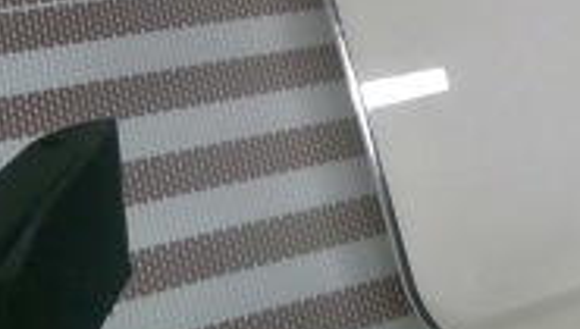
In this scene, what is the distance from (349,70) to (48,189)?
0.116 meters

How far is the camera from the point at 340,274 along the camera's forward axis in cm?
18.5

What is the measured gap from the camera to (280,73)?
0.627 ft

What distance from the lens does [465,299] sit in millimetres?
190

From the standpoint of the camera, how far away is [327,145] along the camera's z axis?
0.191 m

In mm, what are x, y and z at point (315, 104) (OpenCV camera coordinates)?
(7, -17, 192)

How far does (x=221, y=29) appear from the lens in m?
0.189

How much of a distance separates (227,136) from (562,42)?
0.374 ft

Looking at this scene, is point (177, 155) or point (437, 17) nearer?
point (177, 155)

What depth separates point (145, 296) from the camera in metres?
0.172

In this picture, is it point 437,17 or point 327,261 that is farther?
point 437,17

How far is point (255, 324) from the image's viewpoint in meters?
0.177

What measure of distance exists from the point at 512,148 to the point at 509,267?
3.5 centimetres

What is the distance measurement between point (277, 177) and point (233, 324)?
4.0 cm

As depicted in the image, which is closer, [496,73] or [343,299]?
[343,299]

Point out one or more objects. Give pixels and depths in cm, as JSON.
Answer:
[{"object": "square white tray", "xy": [550, 70], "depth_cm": 21.2}]

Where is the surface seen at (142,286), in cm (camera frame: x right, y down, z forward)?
(-3.6, 3.0, 17.2)

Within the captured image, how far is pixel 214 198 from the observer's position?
0.592 ft
